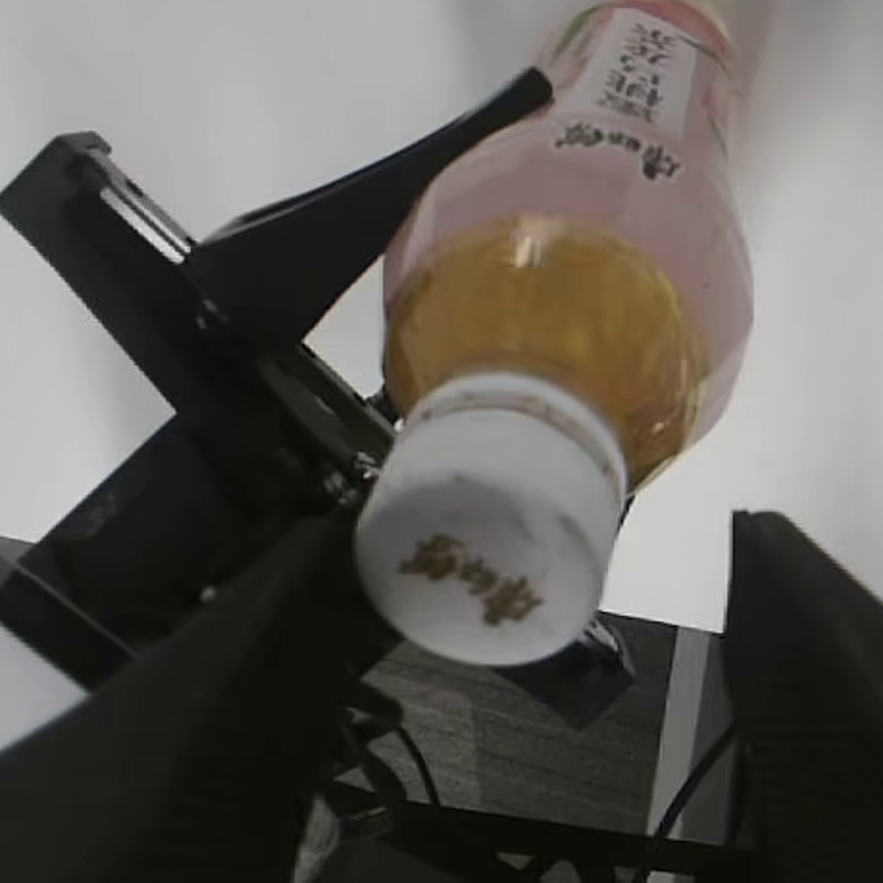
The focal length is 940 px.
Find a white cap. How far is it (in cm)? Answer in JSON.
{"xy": [487, 528], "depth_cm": 9.8}
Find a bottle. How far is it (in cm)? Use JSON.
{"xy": [568, 272], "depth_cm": 12.0}
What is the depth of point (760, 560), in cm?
10.3
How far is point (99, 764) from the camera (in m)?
0.069
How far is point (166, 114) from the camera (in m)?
0.383
